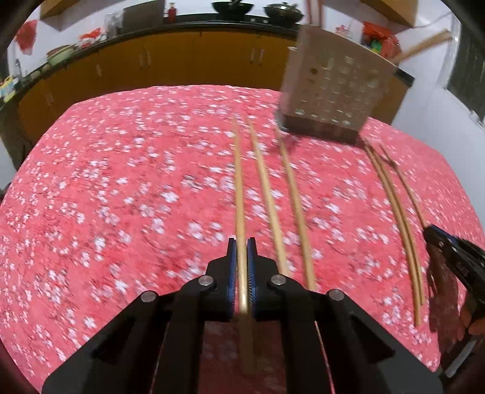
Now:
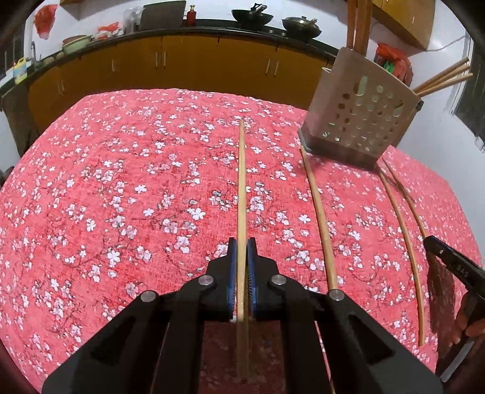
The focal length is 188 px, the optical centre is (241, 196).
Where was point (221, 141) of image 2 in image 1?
[196, 130]
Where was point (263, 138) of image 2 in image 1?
[237, 122]
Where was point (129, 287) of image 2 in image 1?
[112, 268]
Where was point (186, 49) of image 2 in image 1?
[169, 47]
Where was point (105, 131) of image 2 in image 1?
[91, 134]
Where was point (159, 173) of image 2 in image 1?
[138, 165]
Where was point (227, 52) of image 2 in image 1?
[210, 45]
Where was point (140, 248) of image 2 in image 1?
[121, 232]
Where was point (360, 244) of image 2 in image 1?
[339, 216]
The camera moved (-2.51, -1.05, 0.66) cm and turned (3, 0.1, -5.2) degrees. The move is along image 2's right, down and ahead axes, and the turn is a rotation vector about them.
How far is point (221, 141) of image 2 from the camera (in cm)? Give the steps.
Same point in image 1: (196, 130)
Lens distortion: too large to triangulate
Depth ≈ 20.6 cm
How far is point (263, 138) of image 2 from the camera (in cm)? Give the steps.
Same point in image 1: (237, 122)
Lens distortion: small
Without the rotation = (237, 122) rotated by (-3, -0.1, 5.2) degrees = (243, 133)
Disparity in x = 243 − 263 = -20 px
Pixels from centre = 243 − 241 = 2 px
Depth = (focal length × move right − pixels from centre × move ahead) / disparity = (188 × (-2.51) − 2 × 0.66) / (-20) = (-471.88 − 1.32) / (-20) = -473.2 / (-20) = 23.7 cm
